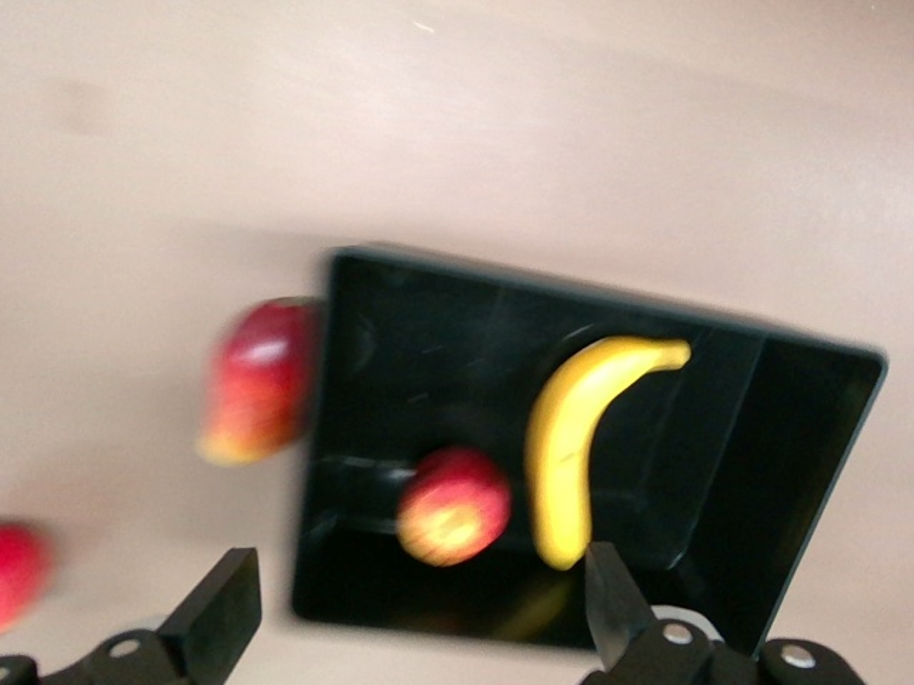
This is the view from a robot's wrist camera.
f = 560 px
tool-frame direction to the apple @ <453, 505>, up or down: Down
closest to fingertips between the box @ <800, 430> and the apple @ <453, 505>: The apple
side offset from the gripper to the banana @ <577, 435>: 8.9 centimetres to the right
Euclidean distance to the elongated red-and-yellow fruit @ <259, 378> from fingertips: 21.0 centimetres
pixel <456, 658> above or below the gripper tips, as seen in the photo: Below
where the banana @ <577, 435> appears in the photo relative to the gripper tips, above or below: Above
